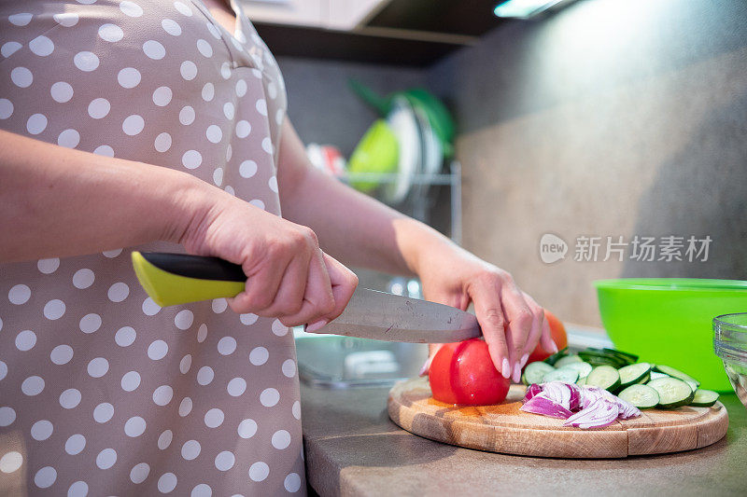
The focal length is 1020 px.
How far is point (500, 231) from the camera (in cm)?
156.1
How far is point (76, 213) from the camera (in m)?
0.68
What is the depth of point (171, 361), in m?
0.81
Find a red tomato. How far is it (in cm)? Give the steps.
Position in the image: (466, 375)
Endpoints: (432, 361), (507, 393)
Span in the image = sqrt((507 - 432)^2 + (393 - 361)^2) = 82 px
Real span ≈ 7.0 cm
Depth = focal length * real span / span in the image = 1020 * 7.0 / 82 = 87.1 cm
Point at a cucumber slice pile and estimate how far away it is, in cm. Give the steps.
Position in the image: (622, 378)
Endpoints: (527, 365), (717, 396)
Span in the image = sqrt((717 - 527)^2 + (396 - 365)^2) = 193 px
Real span ≈ 16.8 cm
Depth = focal length * real span / span in the image = 1020 * 16.8 / 193 = 88.8 cm
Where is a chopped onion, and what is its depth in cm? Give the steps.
Position in the image: (575, 400)
Endpoints: (524, 396), (640, 414)
Span in the image = sqrt((640 - 524)^2 + (414 - 396)^2) = 117 px
Real span ≈ 9.5 cm
Depth = focal length * real span / span in the image = 1020 * 9.5 / 117 = 82.8 cm
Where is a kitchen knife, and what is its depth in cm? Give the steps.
Position in the image: (353, 319)
Endpoints: (134, 269), (479, 333)
Span in the image = sqrt((479 - 134)^2 + (333 - 269)^2) = 351 px
Real span ≈ 28.2 cm
Depth = focal length * real span / span in the image = 1020 * 28.2 / 351 = 81.9 cm
